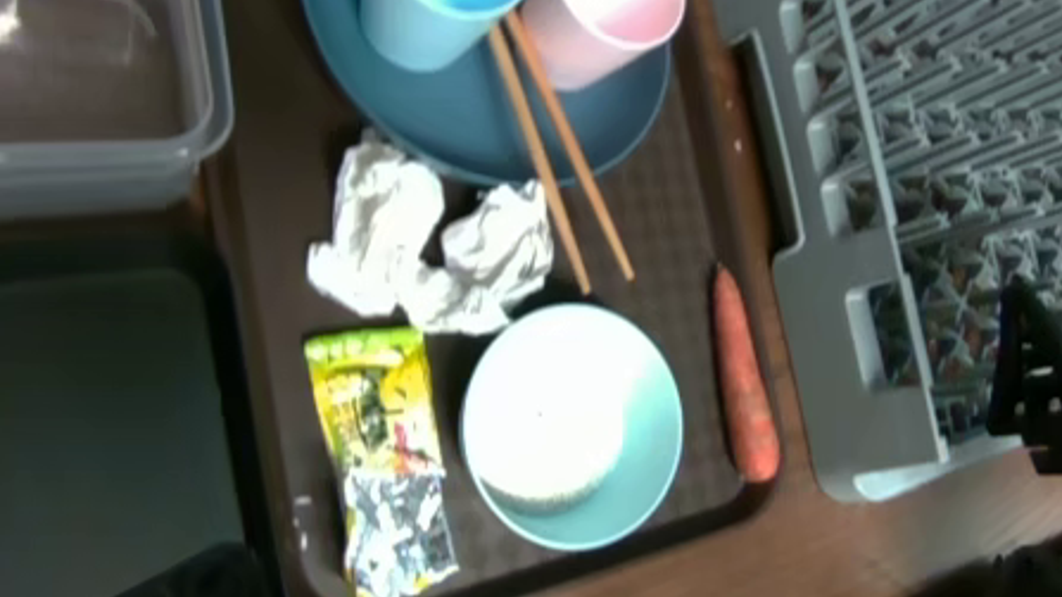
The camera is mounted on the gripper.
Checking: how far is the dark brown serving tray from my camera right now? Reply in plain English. Approximately 38.7 centimetres.
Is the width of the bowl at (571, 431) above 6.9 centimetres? Yes.
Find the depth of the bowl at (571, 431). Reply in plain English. Roughly 41.8 centimetres from the viewpoint.
